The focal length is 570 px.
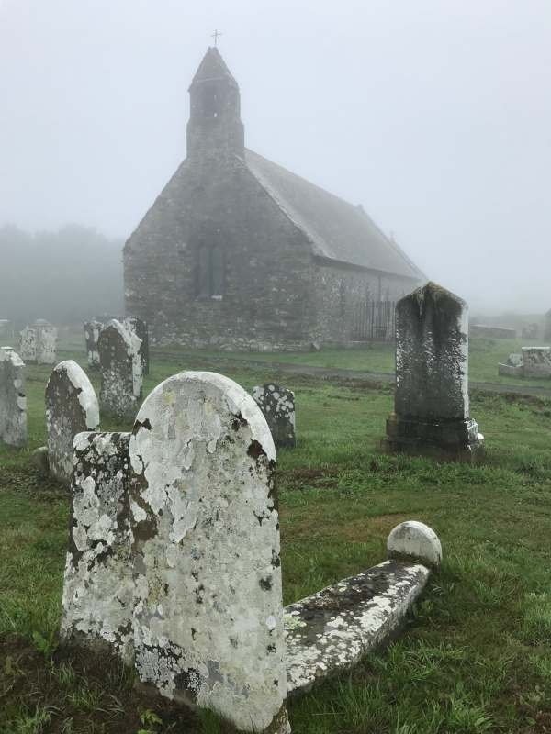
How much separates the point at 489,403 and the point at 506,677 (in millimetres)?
9094

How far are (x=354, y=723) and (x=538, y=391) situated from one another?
12332 mm

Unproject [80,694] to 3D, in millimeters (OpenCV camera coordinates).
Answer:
(-835, 1401, 2424)

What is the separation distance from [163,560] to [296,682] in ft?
2.73

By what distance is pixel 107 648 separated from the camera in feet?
8.73

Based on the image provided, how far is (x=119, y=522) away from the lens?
2.70 m

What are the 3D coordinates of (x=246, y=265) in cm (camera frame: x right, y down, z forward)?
(-125, -437, 2441)

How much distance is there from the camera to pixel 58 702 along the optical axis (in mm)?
2396

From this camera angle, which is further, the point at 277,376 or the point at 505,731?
the point at 277,376

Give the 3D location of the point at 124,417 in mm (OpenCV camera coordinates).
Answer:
(-2561, 864, 9602)

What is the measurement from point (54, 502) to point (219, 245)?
2052cm

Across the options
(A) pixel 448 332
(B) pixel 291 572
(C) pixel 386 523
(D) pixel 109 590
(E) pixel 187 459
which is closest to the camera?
(E) pixel 187 459

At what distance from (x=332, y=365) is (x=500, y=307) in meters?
60.0

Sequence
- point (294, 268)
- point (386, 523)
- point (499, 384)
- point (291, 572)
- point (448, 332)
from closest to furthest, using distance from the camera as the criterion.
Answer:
point (291, 572)
point (386, 523)
point (448, 332)
point (499, 384)
point (294, 268)

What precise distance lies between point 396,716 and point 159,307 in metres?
24.5

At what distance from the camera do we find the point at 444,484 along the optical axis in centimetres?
637

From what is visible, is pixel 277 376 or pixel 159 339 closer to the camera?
pixel 277 376

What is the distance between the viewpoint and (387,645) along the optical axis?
3.06 meters

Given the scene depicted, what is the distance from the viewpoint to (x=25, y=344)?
18203 mm

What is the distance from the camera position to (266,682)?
83.8 inches

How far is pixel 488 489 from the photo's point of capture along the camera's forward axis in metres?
6.17

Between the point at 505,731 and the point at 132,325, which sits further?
the point at 132,325

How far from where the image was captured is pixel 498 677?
109 inches
